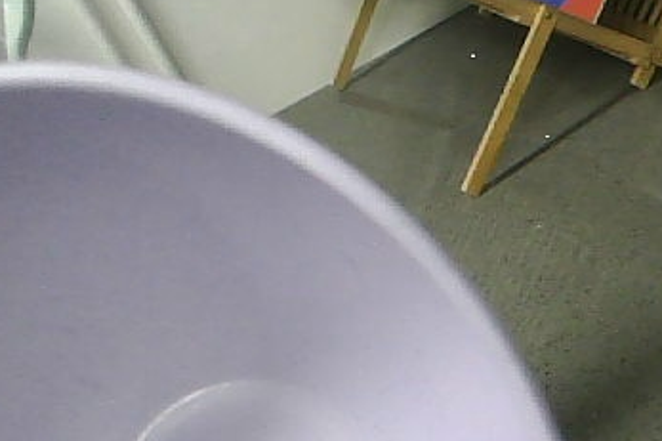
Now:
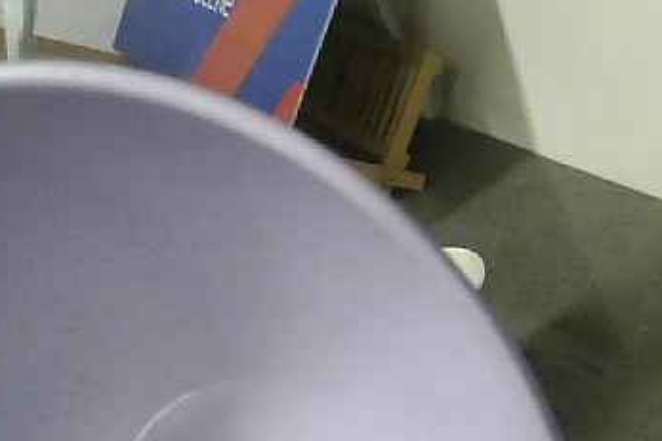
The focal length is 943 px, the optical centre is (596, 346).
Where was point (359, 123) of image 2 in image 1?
[626, 5]
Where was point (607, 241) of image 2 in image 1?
out of view
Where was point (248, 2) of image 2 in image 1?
out of view
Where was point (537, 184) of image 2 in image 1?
out of view
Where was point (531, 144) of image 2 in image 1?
out of view
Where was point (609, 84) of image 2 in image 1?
out of view
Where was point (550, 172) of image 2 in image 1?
out of view
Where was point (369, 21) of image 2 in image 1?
out of view
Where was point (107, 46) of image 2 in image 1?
out of view
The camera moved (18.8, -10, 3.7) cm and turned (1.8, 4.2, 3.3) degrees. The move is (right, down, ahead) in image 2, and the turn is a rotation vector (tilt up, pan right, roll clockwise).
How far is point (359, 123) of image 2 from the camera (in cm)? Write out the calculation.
Match in image 1: (626, 5)
Lens distortion: small
With the camera's turn undone = (626, 5) rotated by (-1.8, -4.2, -3.3) degrees = (538, 39)
Shift in x = 538 − 359 = 179 px
Pixels from centre = 538 − 596 = -58 px
Depth = (focal length × move right − pixels from centre × move ahead) / shift = (943 × 18.8 − (-58) × 3.7) / 179 = (17728.4 − (-214.6)) / 179 = 17943 / 179 = 100.2 cm
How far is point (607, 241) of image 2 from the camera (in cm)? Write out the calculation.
Match in image 1: out of view, so can't triangulate
Depth ≈ 84.9 cm
